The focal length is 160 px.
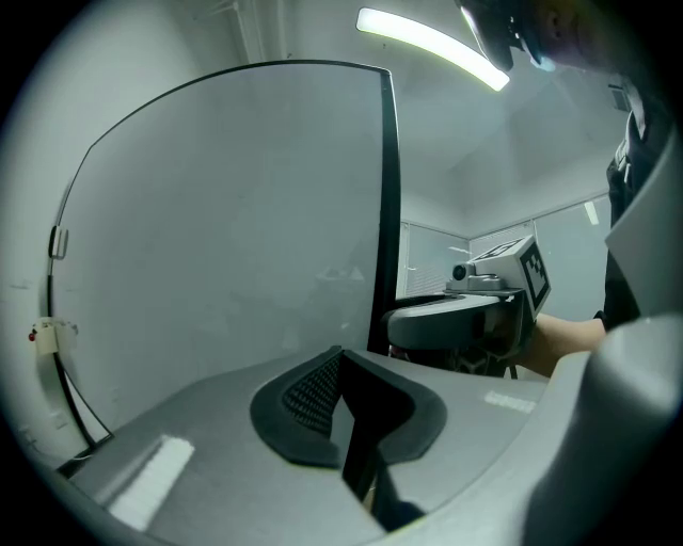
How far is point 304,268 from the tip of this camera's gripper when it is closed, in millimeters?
78

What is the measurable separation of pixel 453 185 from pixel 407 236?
5.200 feet

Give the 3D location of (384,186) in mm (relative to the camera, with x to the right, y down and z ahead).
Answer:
(43, -86, 149)

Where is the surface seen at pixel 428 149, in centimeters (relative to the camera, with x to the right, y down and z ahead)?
(143.9, -202.8, 211.7)

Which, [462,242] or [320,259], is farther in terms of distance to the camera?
[462,242]

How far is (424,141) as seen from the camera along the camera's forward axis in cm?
197.7

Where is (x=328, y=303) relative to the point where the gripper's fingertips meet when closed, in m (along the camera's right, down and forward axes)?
(-0.020, -0.025, 0.029)

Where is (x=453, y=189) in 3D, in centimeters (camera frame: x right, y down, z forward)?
(207.9, -154.0, 247.8)

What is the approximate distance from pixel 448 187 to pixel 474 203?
0.55 m

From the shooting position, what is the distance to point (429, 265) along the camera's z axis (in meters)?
2.33

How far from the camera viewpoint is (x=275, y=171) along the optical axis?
0.489 ft

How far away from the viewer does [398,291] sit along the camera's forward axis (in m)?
2.23

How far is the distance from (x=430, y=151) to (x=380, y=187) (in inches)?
123.88

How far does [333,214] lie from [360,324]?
0.10 meters

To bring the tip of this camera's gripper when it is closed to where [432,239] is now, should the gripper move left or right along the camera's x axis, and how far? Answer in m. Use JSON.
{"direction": "right", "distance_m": 1.448}

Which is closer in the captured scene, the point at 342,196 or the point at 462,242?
the point at 342,196

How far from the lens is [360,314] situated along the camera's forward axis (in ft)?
0.45

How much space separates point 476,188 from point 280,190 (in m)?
3.49

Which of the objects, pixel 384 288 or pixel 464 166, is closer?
pixel 384 288

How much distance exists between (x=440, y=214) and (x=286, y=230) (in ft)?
9.82

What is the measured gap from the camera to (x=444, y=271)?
2.37 metres

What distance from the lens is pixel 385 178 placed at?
149 mm

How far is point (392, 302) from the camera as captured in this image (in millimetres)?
137

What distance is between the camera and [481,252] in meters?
2.20
